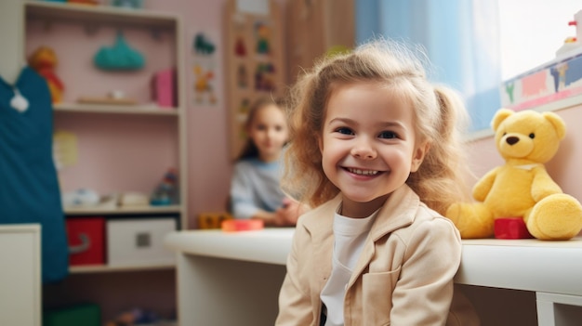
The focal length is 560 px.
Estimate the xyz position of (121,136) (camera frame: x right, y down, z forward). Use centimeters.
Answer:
(-76, -12, 249)

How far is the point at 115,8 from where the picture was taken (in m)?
2.34

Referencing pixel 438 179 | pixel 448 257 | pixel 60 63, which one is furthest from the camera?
pixel 60 63

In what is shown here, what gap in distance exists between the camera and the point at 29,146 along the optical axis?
2027mm

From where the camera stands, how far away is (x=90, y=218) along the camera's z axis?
222cm

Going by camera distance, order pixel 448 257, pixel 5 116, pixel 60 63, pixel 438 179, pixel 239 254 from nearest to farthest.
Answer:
1. pixel 448 257
2. pixel 438 179
3. pixel 239 254
4. pixel 5 116
5. pixel 60 63

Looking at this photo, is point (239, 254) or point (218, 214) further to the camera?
point (218, 214)

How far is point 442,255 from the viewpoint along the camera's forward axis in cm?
73

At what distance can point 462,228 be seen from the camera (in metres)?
0.94

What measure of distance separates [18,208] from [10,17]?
2.44ft

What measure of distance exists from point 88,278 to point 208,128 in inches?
33.6

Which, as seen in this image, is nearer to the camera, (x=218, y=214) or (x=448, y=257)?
(x=448, y=257)

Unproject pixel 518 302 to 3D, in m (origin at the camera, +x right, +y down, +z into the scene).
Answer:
(0.40, 0.25, 0.98)

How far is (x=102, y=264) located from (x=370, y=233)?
1.69 m

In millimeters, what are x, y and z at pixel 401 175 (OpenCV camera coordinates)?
(161, 18, 812)

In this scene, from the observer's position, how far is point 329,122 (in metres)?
0.86

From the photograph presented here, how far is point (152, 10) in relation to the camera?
256 cm

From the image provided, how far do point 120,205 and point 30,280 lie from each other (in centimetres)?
78

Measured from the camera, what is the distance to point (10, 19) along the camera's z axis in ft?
6.98

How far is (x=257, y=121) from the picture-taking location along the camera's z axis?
7.27 ft

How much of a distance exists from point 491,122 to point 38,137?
164 centimetres

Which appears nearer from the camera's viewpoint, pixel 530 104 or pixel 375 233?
pixel 375 233

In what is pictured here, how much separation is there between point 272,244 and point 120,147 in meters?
1.63
